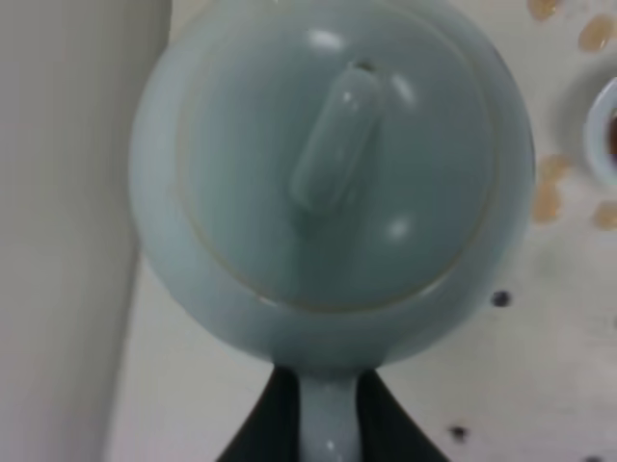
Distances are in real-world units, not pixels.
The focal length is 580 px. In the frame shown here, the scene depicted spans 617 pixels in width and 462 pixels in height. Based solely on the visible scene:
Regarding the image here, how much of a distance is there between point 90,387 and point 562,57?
1.362ft

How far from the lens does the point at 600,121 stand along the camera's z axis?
278 mm

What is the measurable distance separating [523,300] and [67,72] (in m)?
0.340

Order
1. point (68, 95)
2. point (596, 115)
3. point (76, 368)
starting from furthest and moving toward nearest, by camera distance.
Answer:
1. point (76, 368)
2. point (68, 95)
3. point (596, 115)

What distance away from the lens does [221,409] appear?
1.376 feet

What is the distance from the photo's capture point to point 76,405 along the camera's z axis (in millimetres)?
473

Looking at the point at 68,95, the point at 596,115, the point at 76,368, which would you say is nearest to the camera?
the point at 596,115

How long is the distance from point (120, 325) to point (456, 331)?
28.3 centimetres

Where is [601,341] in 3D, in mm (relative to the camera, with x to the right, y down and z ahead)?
(138, 51, 284)

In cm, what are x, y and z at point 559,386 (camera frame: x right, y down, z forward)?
(12.3, 7.6, 29.5)

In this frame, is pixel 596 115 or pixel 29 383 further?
pixel 29 383

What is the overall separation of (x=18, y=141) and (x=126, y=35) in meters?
0.118

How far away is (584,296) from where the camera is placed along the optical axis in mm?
288

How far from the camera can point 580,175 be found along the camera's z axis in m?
0.289

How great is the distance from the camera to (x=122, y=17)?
1.473 feet

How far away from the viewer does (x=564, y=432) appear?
293mm

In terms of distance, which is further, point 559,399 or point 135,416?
point 135,416

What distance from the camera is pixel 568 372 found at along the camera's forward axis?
292 millimetres

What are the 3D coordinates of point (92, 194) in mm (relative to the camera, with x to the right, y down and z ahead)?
(-169, -30, 449)

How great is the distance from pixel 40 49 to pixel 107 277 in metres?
0.176

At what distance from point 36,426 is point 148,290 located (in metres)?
0.132

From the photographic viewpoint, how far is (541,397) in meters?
0.299
